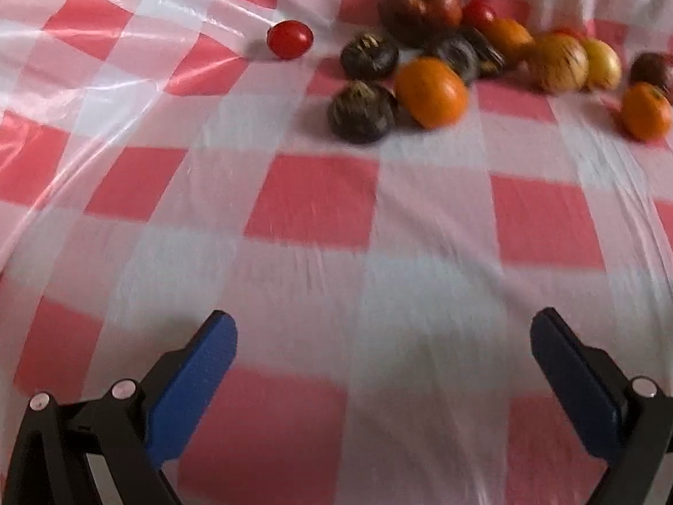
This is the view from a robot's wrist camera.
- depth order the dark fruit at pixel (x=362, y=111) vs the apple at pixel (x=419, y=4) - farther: The apple
